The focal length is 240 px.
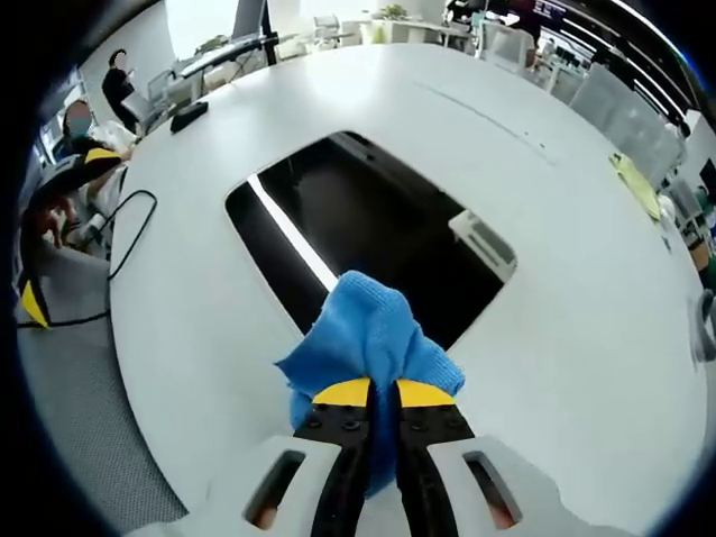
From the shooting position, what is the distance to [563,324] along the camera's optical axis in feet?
0.437

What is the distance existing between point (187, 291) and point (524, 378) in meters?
0.266

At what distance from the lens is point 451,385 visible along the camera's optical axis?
102 mm

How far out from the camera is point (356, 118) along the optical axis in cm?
26.2

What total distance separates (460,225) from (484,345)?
93 mm

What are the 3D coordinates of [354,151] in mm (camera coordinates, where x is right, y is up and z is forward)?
(-5, 118, 219)

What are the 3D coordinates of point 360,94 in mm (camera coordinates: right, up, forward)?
(0, 276, 304)

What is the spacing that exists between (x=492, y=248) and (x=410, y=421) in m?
0.143

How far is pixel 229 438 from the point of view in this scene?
0.111 metres

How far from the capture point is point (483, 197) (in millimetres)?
192

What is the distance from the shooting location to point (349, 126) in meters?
0.252

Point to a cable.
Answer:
(136, 238)

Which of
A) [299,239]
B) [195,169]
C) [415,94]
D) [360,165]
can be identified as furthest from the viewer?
[415,94]

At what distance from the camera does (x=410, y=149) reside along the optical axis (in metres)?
0.225

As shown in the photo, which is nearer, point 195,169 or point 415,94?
point 195,169

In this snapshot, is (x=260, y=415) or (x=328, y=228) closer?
(x=260, y=415)

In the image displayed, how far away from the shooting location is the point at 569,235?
0.172 metres

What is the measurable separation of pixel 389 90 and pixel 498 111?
0.195m
